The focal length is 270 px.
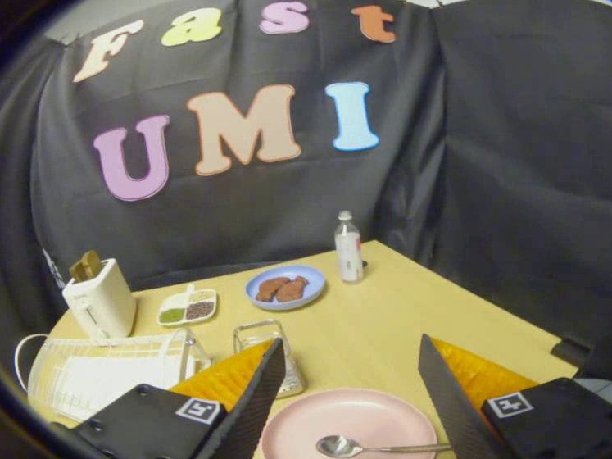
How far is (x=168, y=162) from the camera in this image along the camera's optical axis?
2.672 feet

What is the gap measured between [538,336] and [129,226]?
47.26 inches

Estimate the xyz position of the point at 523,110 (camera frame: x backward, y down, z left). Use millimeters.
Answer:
(-596, -490, -708)

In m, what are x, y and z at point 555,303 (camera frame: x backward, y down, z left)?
(-0.568, 0.284, -0.813)

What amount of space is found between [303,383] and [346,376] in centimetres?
6.5

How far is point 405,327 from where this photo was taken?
16.81 inches

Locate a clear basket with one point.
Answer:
[261, 334]

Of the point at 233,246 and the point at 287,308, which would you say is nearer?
the point at 287,308

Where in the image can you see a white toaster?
(102, 302)

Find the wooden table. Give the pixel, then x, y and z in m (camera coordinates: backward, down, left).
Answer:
(390,327), at (-0.436, 0.203, -0.146)

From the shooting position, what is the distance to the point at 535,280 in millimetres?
648

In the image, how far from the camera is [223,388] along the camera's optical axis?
8.8 centimetres

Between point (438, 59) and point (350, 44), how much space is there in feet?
1.322

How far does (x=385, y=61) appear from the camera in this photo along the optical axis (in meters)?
0.866

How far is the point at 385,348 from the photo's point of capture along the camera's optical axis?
1.261ft

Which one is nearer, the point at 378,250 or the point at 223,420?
the point at 223,420

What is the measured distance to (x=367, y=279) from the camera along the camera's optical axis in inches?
24.89

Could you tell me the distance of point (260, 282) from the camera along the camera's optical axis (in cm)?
68.5

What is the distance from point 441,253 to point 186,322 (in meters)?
0.999

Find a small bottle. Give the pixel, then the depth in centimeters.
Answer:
(348,247), 60.9 centimeters

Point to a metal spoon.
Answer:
(365, 449)

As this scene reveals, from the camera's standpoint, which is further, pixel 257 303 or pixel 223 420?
pixel 257 303

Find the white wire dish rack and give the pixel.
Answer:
(102, 372)
